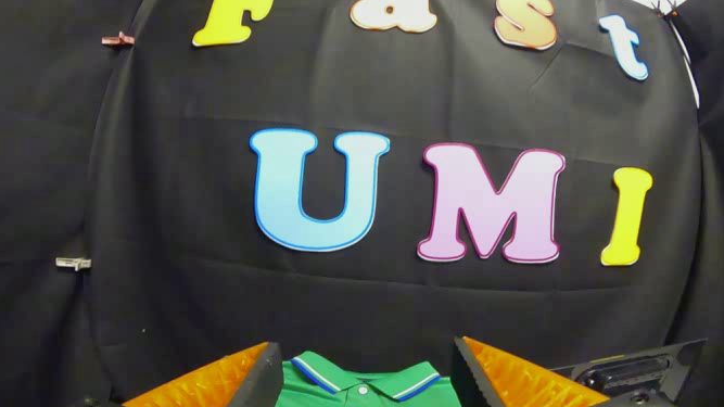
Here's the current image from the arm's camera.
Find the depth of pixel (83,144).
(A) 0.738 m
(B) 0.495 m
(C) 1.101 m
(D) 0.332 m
A
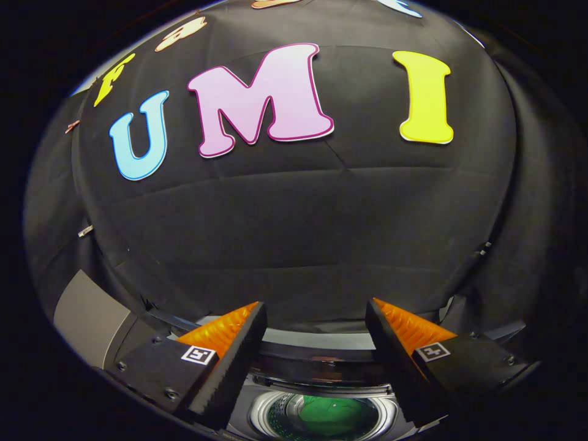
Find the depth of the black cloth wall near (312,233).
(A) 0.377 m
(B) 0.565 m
B
